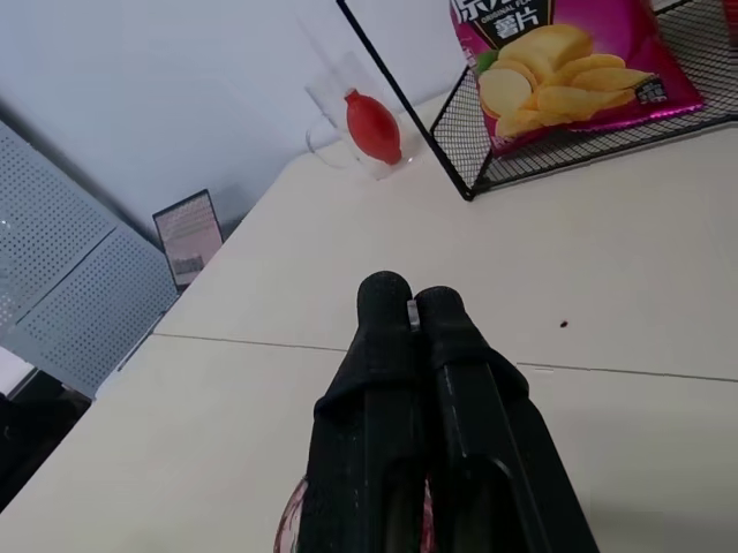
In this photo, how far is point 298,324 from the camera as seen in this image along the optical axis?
407 millimetres

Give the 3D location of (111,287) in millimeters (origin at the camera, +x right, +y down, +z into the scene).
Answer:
(-798, 36, 1414)

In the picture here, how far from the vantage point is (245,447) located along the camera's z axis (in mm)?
328

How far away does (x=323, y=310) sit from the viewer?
1.304ft

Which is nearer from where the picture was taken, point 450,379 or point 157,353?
point 450,379

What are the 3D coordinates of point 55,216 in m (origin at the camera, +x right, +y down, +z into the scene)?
(-0.912, -0.178, 1.319)

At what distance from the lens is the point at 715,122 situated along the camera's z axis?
0.256m

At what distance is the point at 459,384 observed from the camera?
0.065 metres

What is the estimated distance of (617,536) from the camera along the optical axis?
0.158 metres

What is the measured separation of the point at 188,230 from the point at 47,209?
0.564 meters

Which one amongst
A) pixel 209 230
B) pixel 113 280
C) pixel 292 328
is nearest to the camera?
pixel 292 328

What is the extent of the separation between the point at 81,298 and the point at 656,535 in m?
1.547

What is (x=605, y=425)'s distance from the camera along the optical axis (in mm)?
186

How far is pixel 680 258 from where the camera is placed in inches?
8.61

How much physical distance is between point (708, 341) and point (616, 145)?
0.539 feet

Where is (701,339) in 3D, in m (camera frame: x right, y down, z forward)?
(0.141, 0.026, 0.186)

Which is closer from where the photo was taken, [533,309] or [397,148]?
[533,309]

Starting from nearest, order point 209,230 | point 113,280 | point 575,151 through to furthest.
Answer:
1. point 575,151
2. point 209,230
3. point 113,280

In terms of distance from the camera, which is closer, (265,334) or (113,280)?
(265,334)

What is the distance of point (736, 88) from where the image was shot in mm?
271

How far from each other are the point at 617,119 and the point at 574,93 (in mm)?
37

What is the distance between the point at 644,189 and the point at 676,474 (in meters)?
0.170

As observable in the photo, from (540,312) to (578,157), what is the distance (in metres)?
0.136
